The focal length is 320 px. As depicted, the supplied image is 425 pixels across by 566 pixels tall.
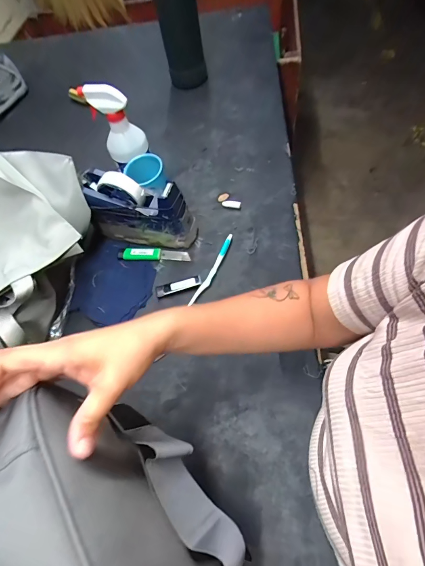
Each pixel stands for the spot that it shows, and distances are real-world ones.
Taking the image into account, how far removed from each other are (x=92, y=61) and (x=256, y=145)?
0.644 m

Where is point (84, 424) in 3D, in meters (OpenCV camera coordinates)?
(-0.094, 0.104, 0.232)

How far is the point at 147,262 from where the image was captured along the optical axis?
600mm

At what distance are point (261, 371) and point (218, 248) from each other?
0.240m

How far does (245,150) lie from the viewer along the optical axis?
2.339 feet

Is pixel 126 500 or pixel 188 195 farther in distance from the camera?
pixel 188 195

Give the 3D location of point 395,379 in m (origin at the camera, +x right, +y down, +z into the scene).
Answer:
(0.128, 0.068, 0.223)

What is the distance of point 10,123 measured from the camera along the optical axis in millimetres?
937

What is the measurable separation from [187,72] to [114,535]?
2.931 feet

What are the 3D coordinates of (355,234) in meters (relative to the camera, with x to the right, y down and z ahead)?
(0.660, -0.218, 1.502)

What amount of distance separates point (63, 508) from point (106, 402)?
0.068 meters

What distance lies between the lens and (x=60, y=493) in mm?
200

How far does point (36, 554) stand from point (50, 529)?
13 millimetres

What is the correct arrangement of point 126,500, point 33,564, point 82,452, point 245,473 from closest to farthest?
point 33,564
point 82,452
point 126,500
point 245,473

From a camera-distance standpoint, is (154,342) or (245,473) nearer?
(154,342)

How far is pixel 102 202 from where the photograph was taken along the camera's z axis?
563 mm

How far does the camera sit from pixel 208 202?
661mm

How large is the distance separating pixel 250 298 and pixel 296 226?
0.304m

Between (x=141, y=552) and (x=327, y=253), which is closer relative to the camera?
(x=141, y=552)

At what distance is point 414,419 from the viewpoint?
20.6 cm

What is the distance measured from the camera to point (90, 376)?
0.241 meters

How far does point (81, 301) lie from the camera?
56.5 centimetres

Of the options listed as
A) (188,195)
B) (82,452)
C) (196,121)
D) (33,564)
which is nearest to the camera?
(33,564)
